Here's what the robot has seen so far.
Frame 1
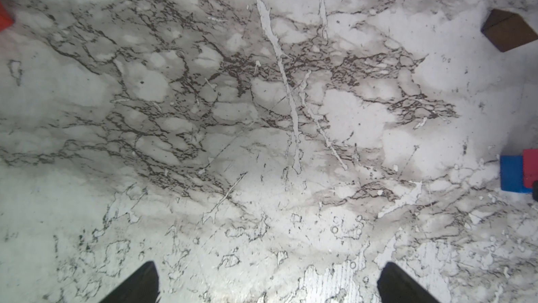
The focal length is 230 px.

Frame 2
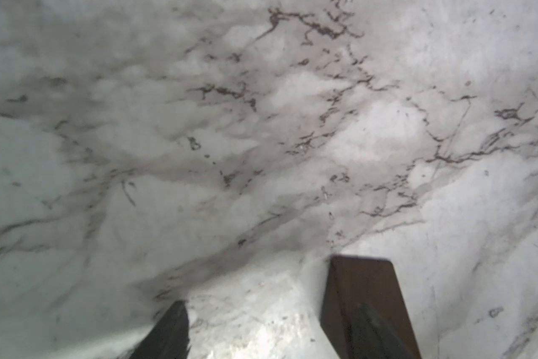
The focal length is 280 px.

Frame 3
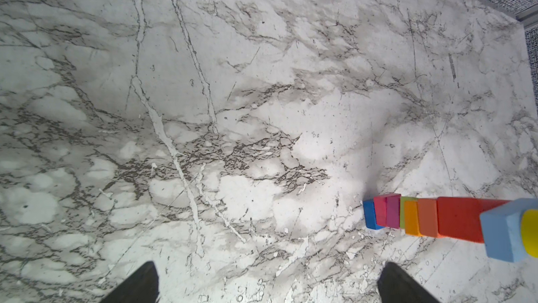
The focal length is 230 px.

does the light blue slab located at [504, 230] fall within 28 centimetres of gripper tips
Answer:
Yes
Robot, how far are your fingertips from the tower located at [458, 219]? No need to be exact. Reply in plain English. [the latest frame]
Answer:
The tower located at [458, 219] sits 17 centimetres from the gripper's fingertips.
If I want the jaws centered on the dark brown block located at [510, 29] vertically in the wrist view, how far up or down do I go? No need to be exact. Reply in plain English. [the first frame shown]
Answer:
In the gripper's frame, the dark brown block located at [510, 29] sits relative to its pointing line, up or down, at 8 centimetres up.
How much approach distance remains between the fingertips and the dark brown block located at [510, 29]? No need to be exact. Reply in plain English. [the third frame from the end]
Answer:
The axial distance from the jaws to the dark brown block located at [510, 29] is 15 centimetres.
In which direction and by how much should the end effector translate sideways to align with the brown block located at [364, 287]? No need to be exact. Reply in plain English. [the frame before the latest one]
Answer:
The side offset from the fingertips to the brown block located at [364, 287] works out to 4 centimetres to the right.
